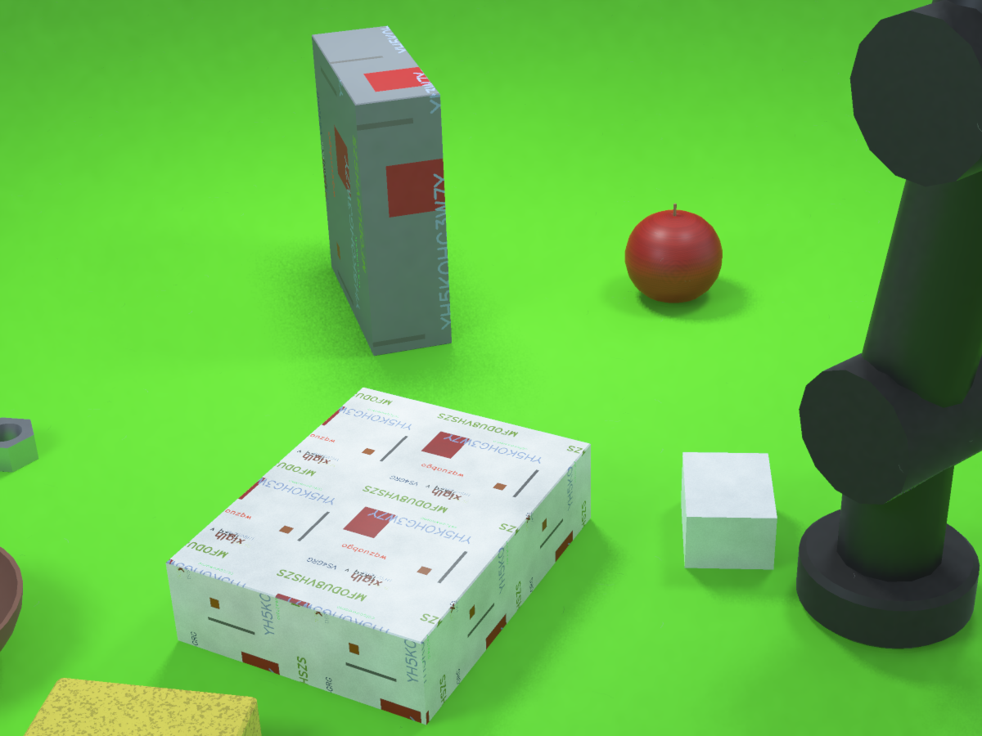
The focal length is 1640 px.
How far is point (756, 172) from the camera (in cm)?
157.0
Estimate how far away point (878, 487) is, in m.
0.908
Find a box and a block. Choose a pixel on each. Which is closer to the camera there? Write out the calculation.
Box: at (384, 187), depth ≈ 121.2 cm
Block: at (727, 511), depth ≈ 101.5 cm
Compare the depths: 101.5 < 121.2
Closer: block
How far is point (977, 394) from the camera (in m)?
0.909
